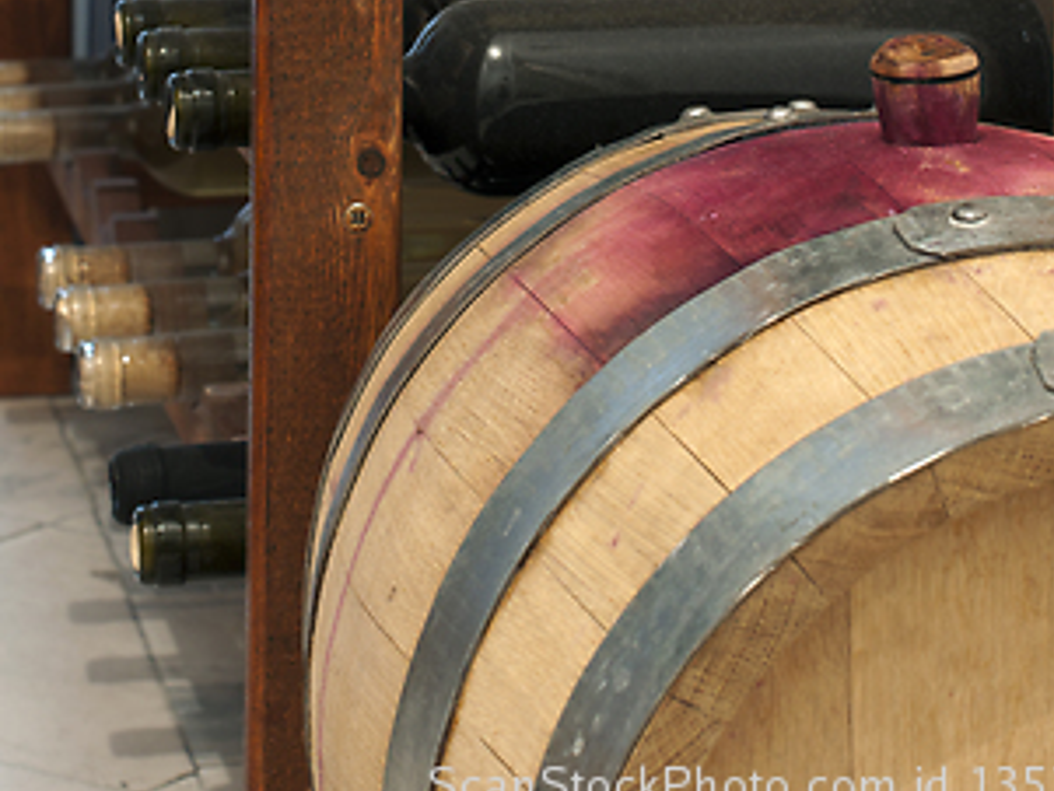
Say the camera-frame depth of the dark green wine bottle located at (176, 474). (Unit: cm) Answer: 134.4 centimeters
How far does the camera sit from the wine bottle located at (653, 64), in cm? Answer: 119.7 centimeters
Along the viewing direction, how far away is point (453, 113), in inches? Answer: 47.1 inches
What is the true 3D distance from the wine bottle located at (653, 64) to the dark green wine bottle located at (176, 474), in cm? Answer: 28.4 centimeters
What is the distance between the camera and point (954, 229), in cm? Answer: 99.0 centimeters
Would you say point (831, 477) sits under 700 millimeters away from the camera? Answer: No
